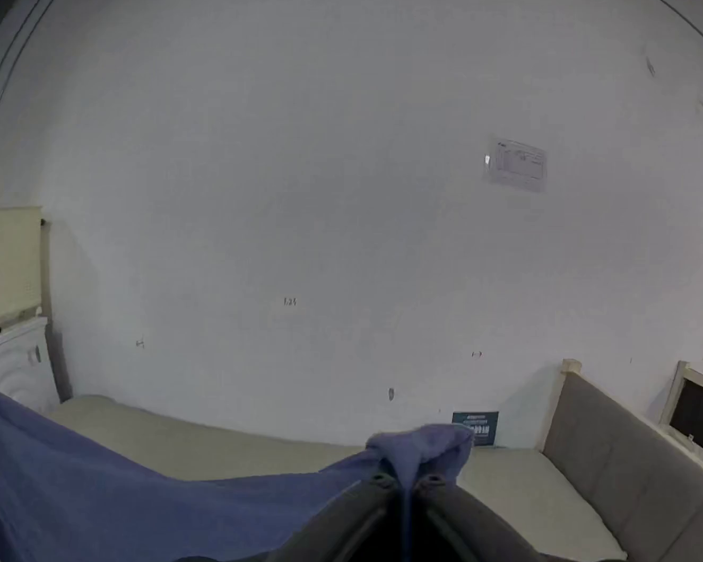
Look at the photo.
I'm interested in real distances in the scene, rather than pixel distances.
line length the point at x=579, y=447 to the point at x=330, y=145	118.3 cm
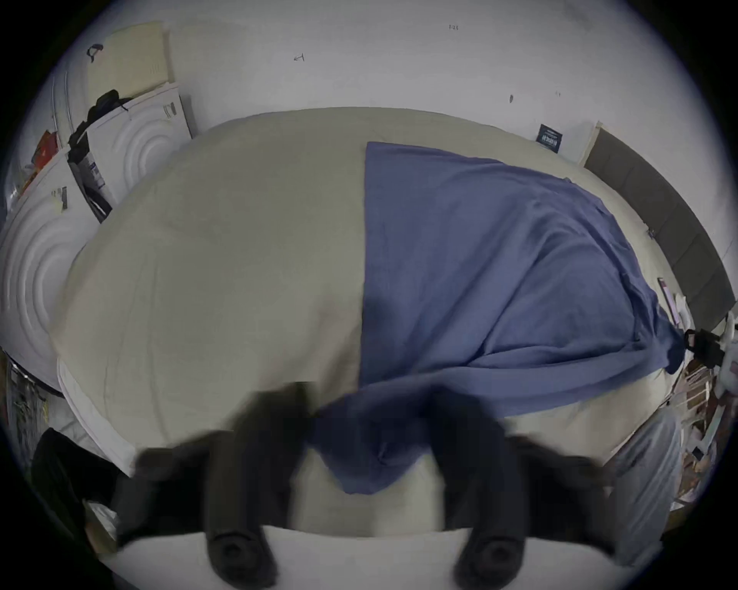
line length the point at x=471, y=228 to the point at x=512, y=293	8.5 cm
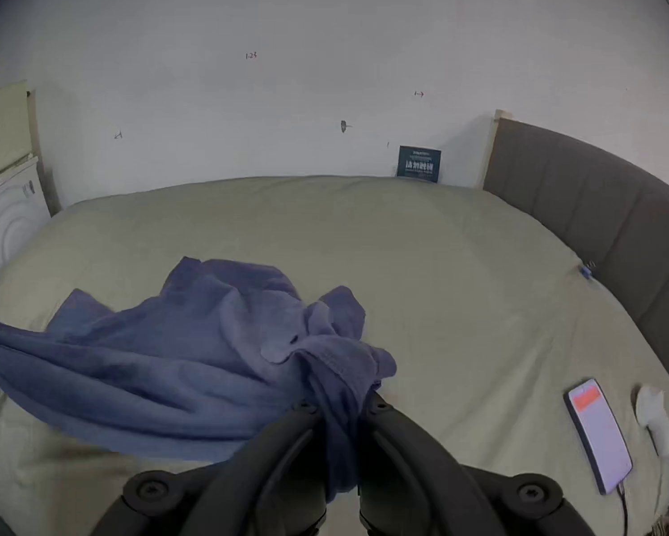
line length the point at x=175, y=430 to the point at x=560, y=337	47.0 cm
